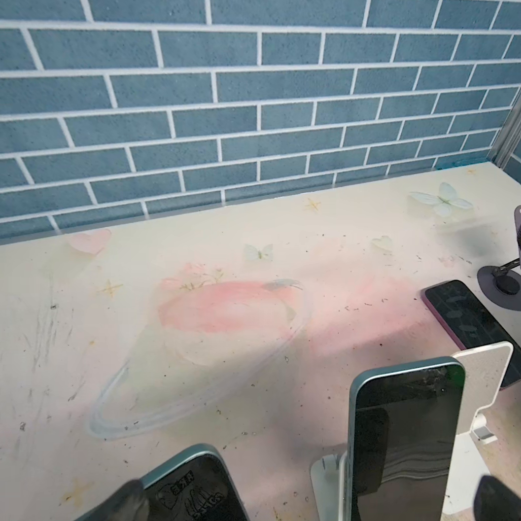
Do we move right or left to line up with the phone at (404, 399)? right
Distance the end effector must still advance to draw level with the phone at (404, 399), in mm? ~83 mm
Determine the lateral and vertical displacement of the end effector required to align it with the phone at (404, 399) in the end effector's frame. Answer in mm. right by 57 mm and down by 44 mm
